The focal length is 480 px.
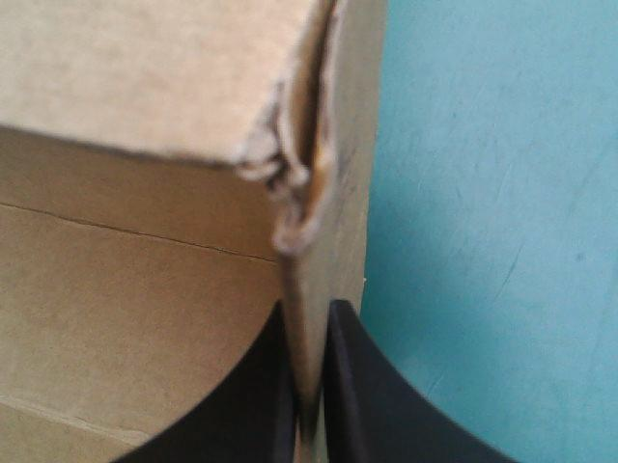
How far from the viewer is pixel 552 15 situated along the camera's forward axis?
1.009 ft

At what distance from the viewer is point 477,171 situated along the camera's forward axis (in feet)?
0.998

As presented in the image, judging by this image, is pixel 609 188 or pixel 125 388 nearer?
pixel 125 388

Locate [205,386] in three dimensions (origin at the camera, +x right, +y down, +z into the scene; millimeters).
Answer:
(-45, 79, 213)

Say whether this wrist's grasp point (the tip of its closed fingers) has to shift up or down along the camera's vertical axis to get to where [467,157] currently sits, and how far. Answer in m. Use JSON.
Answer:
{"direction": "up", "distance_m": 0.065}

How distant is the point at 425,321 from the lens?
298mm

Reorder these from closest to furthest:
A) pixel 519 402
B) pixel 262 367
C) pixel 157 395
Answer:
pixel 262 367 → pixel 157 395 → pixel 519 402

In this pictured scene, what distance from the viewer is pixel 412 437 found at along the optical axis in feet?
0.215

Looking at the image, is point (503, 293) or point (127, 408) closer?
point (127, 408)

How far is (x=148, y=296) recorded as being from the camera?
0.221 meters

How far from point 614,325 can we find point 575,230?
57mm

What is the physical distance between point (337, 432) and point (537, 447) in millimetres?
250

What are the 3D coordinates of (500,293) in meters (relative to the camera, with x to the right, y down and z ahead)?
(0.116, 0.051, 0.289)

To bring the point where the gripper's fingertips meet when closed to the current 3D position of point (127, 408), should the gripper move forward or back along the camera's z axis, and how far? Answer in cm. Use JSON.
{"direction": "forward", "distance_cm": 9.3}

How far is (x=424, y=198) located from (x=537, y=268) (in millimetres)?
78

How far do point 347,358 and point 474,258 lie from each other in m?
0.228

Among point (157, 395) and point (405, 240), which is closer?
point (157, 395)

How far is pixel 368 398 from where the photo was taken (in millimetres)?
77

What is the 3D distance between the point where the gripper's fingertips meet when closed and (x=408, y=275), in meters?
0.194

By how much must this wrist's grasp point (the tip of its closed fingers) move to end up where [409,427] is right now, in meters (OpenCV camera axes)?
(0.013, -0.001, -0.054)

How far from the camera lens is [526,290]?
0.286 metres

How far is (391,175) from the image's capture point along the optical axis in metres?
0.319

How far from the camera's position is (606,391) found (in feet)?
0.877

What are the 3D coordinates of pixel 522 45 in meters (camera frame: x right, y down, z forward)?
(0.138, -0.105, 0.310)

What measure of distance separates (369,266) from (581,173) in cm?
13.9

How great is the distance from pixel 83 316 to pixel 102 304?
0.43 inches

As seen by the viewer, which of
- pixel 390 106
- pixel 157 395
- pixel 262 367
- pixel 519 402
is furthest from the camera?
pixel 390 106
